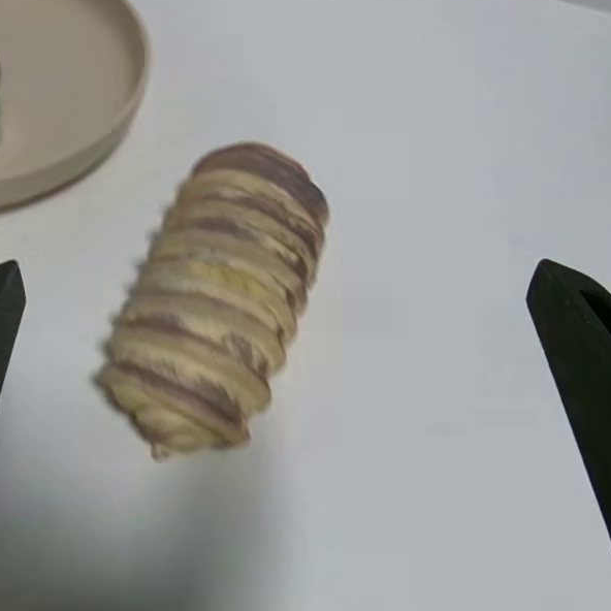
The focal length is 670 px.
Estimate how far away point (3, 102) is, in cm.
34.6
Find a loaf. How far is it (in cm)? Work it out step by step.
Pixel: (215, 297)
Opposite edges: (138, 273), (295, 335)
Apparent size = sqrt((295 - 138)^2 + (335 - 273)^2) = 169 px
Actual size ≈ 6.7 cm
Distance = focal length * actual size / apparent size = 670 * 6.7 / 169 = 26.6 cm
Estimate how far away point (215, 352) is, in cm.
23.8
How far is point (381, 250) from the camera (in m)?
0.341
